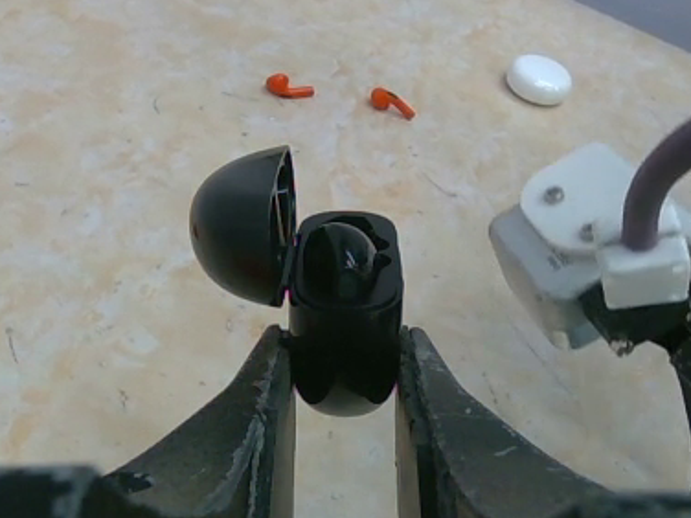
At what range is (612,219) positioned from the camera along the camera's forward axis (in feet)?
0.597

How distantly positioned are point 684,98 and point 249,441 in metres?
0.602

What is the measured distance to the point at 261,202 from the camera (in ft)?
0.395

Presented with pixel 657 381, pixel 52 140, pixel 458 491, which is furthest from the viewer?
pixel 52 140

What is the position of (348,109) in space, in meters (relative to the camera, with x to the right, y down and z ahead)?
(0.002, -0.101, 0.485)

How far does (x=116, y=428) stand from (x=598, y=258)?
0.683 ft

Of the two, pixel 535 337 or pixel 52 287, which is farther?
pixel 535 337

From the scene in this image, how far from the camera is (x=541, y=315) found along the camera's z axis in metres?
0.188

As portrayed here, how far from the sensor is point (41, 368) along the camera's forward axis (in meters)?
0.307

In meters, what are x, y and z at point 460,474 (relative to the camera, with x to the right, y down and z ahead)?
(0.014, 0.025, 0.085)

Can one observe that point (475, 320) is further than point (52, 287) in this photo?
Yes

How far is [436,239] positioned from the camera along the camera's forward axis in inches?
16.24

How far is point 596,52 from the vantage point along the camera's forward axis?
0.621m

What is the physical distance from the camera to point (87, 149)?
15.96 inches

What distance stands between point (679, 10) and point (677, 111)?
0.646 feet

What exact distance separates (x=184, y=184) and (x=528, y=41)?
1.152 feet

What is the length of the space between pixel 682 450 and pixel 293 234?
29.3 cm

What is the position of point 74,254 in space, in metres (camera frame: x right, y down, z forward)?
(-0.134, -0.002, 0.353)

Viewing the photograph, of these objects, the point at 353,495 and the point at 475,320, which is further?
the point at 475,320

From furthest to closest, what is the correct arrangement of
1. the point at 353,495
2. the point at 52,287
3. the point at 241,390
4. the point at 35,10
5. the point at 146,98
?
the point at 35,10 > the point at 146,98 > the point at 52,287 > the point at 353,495 > the point at 241,390

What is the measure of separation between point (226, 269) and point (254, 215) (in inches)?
0.40

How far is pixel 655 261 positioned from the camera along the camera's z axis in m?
0.171

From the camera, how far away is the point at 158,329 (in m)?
0.333
